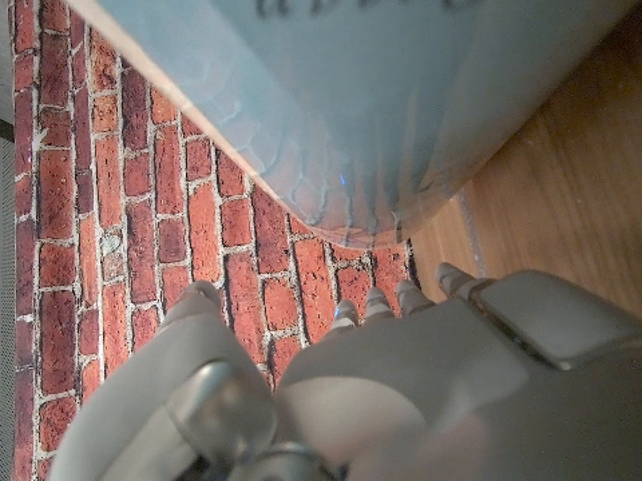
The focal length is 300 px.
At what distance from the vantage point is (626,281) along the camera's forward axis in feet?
0.389

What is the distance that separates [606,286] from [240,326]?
0.520m

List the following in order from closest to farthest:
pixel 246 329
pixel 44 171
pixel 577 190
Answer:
pixel 577 190
pixel 246 329
pixel 44 171

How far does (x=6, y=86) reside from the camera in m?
1.194

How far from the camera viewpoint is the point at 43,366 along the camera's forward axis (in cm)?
59.4

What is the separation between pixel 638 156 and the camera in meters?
0.104

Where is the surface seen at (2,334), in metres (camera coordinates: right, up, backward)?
(-1.200, -0.328, -1.145)

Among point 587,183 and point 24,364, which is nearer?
point 587,183

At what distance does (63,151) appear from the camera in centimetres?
69.5

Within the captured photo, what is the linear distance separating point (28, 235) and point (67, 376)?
283 millimetres

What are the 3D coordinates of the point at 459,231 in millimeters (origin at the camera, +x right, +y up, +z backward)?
(139, 8, -295)

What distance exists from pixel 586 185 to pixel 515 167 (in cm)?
5.5

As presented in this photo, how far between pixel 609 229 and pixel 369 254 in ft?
1.360

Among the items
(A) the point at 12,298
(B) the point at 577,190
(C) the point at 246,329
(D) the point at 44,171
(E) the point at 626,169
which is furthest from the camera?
(A) the point at 12,298

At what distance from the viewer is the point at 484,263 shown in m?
0.250

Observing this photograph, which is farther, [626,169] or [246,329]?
[246,329]

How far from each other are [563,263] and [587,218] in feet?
0.099

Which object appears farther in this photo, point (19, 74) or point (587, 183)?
point (19, 74)

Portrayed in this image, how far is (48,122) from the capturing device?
698 mm

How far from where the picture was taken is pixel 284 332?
536mm

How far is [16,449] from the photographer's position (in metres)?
0.574

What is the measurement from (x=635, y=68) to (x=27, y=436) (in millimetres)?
907

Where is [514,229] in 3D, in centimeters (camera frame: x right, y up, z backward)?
(12.9, 0.7, -19.6)
